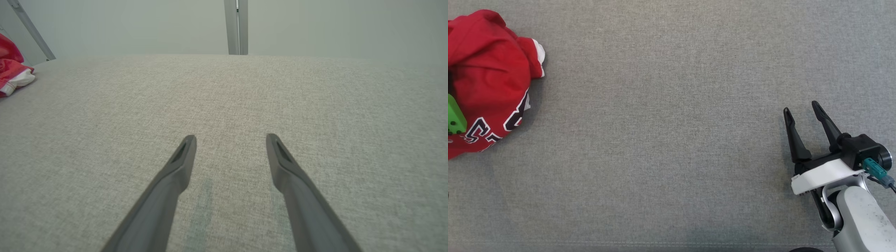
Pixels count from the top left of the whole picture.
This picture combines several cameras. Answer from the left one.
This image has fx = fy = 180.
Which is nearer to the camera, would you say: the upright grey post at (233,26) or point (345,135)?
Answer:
point (345,135)
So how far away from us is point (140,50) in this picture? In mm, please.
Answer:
723
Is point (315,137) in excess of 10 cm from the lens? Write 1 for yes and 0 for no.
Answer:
1
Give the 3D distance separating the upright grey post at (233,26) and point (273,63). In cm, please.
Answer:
39.4
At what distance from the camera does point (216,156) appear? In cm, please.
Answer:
14.2
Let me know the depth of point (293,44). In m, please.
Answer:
0.563
